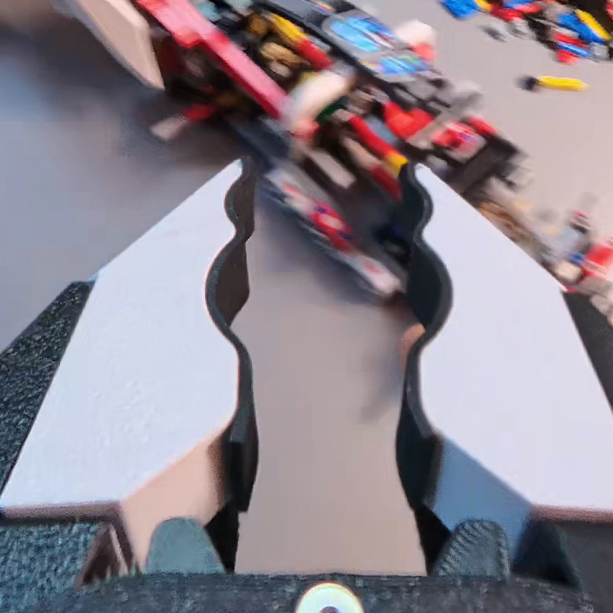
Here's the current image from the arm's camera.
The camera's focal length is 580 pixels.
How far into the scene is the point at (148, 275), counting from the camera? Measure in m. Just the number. 0.097
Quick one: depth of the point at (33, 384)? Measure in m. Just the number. 0.080
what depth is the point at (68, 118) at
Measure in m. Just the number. 0.258
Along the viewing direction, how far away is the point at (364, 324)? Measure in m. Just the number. 0.243
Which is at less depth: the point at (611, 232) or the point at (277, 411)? point at (277, 411)
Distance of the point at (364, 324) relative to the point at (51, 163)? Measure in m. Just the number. 0.153
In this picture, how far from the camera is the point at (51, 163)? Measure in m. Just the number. 0.251
